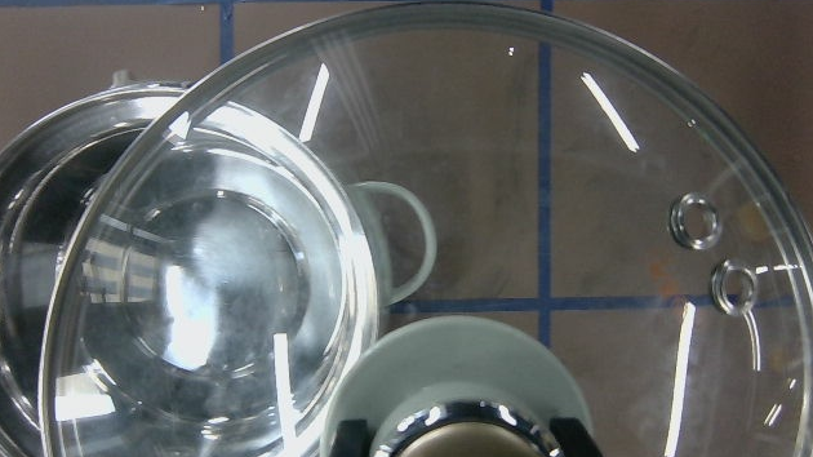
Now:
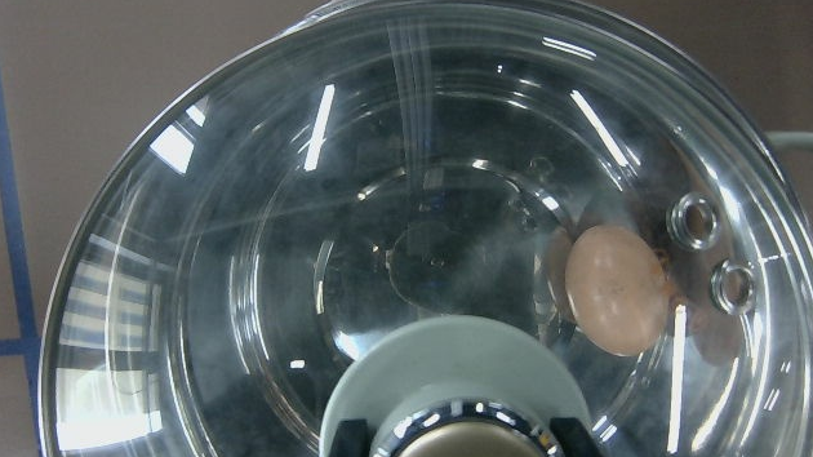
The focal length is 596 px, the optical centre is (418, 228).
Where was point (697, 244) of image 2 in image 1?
moved
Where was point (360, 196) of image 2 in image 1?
[154, 213]
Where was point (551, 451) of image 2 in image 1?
moved
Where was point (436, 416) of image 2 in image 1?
moved
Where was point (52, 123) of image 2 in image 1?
out of view
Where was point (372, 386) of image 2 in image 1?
moved
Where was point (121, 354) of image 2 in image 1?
out of view
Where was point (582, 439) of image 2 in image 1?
on the gripper
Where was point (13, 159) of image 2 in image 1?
out of view
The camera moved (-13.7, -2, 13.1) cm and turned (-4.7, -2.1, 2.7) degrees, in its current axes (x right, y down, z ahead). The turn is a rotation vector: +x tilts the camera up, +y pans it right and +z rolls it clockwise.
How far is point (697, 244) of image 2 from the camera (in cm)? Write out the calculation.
Same point in image 1: it moved, so can't triangulate
Depth by eye ≈ 23.2 cm
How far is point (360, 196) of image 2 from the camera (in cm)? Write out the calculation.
Same point in image 1: (154, 213)
Lens distortion: small
Without the rotation = (154, 213) rotated by (4.7, 2.1, -2.7) degrees = (177, 176)
Disparity in x = 177 - 360 = -183 px
Pixels from centre = 177 - 418 = -241 px
Depth = (focal length * move right - pixels from centre * move ahead) / disparity = (596 * (-13.7) - (-241) * 13.1) / (-183) = (-8165.2 - (-3157.1)) / (-183) = -5008.1 / (-183) = 27.4 cm
